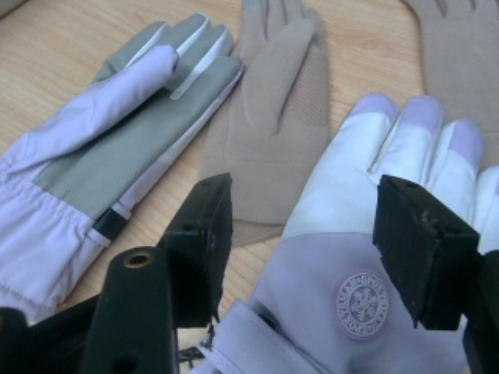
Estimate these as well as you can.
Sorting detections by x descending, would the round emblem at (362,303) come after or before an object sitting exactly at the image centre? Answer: Before
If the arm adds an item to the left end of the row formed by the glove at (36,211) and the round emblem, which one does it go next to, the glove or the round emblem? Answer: The glove
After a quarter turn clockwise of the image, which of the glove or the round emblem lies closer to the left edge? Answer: The round emblem
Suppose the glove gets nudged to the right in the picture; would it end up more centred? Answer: Yes
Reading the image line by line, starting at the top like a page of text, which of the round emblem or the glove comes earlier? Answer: The glove
